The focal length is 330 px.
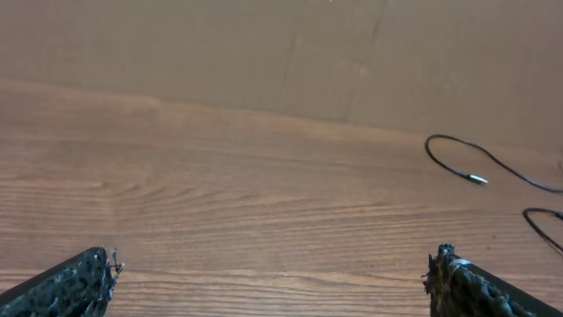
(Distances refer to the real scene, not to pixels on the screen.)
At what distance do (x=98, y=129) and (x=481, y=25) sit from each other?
0.702 meters

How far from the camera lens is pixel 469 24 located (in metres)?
0.627

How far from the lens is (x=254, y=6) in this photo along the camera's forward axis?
1.795ft

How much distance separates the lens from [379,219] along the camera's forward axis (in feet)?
1.453

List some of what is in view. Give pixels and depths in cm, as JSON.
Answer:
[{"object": "brown board", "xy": [254, 36], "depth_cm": 57.3}]

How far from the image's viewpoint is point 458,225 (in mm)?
470

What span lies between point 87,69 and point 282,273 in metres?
0.479

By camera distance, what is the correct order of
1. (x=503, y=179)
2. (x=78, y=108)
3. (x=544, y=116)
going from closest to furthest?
1. (x=78, y=108)
2. (x=503, y=179)
3. (x=544, y=116)

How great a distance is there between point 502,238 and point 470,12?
1.359ft

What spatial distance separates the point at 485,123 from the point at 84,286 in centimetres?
86.3

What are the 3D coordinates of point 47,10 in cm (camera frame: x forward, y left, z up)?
(49.8, 36.4, 22.9)

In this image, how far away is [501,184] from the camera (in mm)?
608

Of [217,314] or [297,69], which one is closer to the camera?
[217,314]

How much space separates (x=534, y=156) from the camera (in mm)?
763

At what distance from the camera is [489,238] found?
46.1cm

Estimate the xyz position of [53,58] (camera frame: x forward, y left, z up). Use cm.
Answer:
(53.6, 37.9, 16.5)

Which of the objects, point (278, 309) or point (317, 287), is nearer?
point (278, 309)

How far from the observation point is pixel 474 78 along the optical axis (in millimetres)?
693
